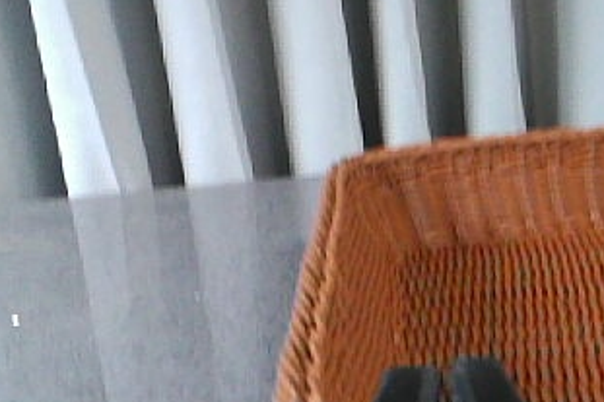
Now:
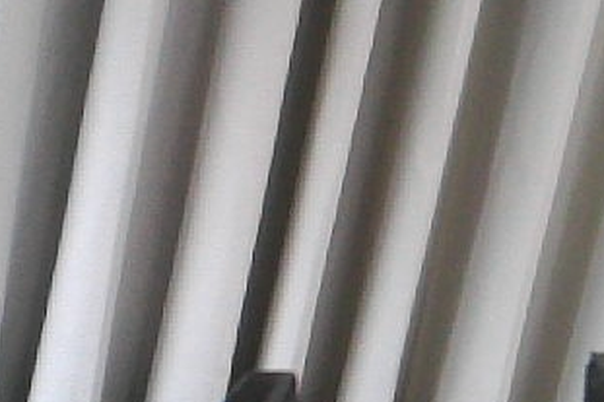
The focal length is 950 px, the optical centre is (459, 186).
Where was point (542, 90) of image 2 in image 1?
out of view
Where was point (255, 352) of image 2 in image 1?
[368, 41]
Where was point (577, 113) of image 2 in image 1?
out of view
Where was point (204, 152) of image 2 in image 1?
out of view
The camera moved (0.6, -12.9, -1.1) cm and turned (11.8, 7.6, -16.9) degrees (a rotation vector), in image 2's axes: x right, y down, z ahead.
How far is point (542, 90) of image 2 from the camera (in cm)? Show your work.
Match in image 1: out of view, so can't triangulate
Depth by eye ≈ 76.2 cm
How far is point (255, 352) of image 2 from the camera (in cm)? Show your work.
Match in image 1: (368, 41)
Lens distortion: small
Without the rotation = (368, 41) rotated by (-11.8, -7.6, 16.9) degrees = (260, 195)
Shift in y = 195 − 352 = -157 px
Pixels from centre = 195 − 186 = 9 px
Depth = (focal length × move down − pixels from centre × move ahead) / shift = (950 × (-12.9) − 9 × (-1.1)) / (-157) = (-12255 − (-9.9)) / (-157) = -12245.1 / (-157) = 78.0 cm
